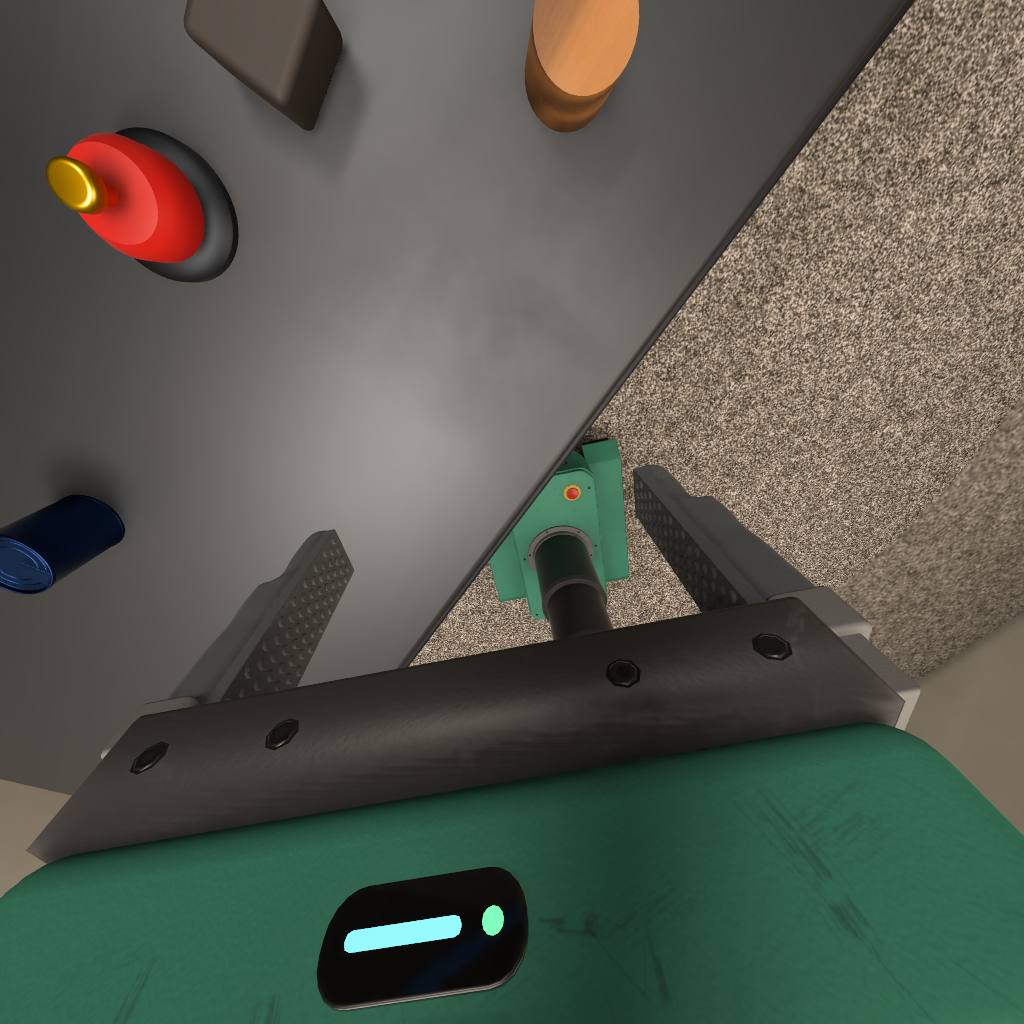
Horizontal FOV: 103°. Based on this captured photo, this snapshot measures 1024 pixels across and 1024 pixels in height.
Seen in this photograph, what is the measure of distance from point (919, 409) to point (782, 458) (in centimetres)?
43.9

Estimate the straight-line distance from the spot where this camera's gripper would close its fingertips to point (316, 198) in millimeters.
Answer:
316

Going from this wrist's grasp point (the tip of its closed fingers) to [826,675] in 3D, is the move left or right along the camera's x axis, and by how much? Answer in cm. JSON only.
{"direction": "right", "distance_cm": 4.9}

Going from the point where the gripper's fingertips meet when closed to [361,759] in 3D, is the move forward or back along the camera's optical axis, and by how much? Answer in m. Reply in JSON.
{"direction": "back", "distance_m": 0.099}

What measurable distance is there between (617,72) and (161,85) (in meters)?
0.302

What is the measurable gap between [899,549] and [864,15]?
1884 millimetres

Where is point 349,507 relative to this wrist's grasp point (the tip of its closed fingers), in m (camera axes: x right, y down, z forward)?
(-0.162, -0.008, 0.273)

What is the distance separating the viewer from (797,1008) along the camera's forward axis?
0.095 feet

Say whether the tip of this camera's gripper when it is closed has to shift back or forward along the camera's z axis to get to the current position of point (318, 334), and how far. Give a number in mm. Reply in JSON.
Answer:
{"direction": "forward", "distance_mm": 195}

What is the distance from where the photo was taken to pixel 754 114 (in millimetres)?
295

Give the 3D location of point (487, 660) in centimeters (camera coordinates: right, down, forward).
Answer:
(-0.4, 2.3, 6.4)

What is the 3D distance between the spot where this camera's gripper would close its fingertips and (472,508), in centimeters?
28.3

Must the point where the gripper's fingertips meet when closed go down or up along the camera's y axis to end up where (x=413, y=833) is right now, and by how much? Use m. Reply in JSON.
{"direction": "down", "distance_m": 0.031}

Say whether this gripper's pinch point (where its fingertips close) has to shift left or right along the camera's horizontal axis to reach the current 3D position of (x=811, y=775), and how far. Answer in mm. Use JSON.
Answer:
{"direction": "right", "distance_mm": 40}

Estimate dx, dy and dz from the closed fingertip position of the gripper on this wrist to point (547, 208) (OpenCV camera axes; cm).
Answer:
(3.7, -24.0, 16.2)

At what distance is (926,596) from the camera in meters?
1.700

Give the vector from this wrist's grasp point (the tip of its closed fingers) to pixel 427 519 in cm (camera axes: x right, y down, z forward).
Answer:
(-8.2, 0.5, 28.4)

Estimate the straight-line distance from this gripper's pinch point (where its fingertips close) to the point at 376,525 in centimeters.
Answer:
31.6

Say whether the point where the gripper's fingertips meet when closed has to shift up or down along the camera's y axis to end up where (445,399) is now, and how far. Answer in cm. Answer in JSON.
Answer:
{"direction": "up", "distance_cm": 10.9}

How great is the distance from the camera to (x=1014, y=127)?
3.239ft
